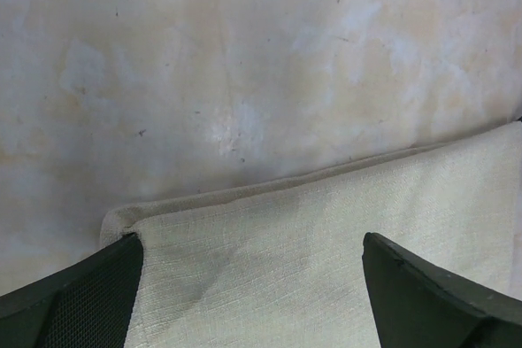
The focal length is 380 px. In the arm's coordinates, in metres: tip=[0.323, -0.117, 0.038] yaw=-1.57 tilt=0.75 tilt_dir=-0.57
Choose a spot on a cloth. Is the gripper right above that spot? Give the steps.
Cloth: at (251, 333)
Where the gripper would land: (234, 230)
Gap right in the image ≈ 0.014 m
Gap up in the image ≈ -0.062 m
Image right, in the arm's axes = (cos(yaw), sin(yaw)) = (cos(-1.57), sin(-1.57)) = (0.001, -1.000)
Image up, in the arm's axes = (-sin(yaw), cos(yaw)) = (1.000, 0.001)
Move = gap right * image right + gap up * image up = 0.014 * (0.001, -1.000) + (-0.062) * (1.000, 0.001) = (-0.062, -0.014) m
Goal = tip + move = (0.323, -0.117) + (-0.062, -0.014) = (0.261, -0.131) m
Distance to move = sqrt((-0.062)^2 + (-0.014)^2) = 0.064 m
Lined up (within 0.02 m)? 0.064 >= 0.02, so no
